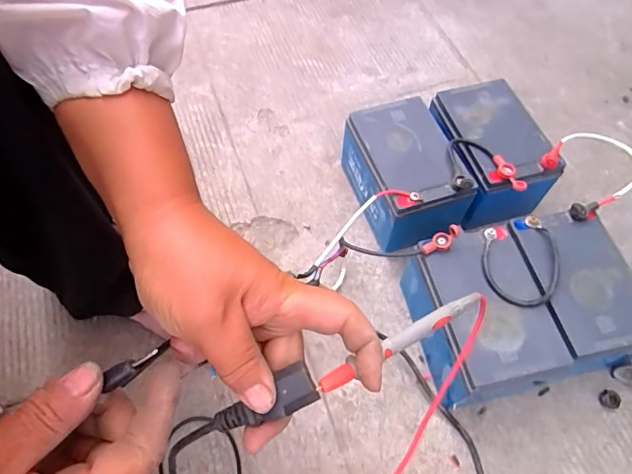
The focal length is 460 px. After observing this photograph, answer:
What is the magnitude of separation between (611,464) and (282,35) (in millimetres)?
726

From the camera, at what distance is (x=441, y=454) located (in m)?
0.464

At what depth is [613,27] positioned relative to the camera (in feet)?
2.725

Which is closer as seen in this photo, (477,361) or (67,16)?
(67,16)

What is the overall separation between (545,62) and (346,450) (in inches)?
26.07

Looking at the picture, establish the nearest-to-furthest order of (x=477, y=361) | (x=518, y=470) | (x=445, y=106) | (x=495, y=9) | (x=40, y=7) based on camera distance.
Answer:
1. (x=40, y=7)
2. (x=477, y=361)
3. (x=518, y=470)
4. (x=445, y=106)
5. (x=495, y=9)

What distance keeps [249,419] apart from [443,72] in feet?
2.148

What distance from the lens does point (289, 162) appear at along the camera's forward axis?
0.637 metres

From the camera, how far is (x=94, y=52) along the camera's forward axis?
229mm

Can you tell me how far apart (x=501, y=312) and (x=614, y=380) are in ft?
0.601

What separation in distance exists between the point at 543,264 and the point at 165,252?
38.1cm

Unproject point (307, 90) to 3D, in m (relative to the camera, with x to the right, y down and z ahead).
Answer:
(-0.013, -0.226, 0.712)

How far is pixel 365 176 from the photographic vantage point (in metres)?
0.553

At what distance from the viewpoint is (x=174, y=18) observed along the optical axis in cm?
25.6

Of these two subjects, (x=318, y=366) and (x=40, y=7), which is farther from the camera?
(x=318, y=366)

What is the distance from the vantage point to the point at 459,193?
0.505m

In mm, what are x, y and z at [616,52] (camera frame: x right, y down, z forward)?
(518, -318, 802)

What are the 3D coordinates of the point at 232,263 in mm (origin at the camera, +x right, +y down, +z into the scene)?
(-42, 13, 233)

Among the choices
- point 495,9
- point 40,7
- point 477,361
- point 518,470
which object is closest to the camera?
point 40,7

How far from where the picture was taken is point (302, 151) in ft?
2.136

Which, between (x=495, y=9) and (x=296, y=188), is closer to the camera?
(x=296, y=188)

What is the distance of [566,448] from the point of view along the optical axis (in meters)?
0.469

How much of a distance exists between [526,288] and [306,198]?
0.288m
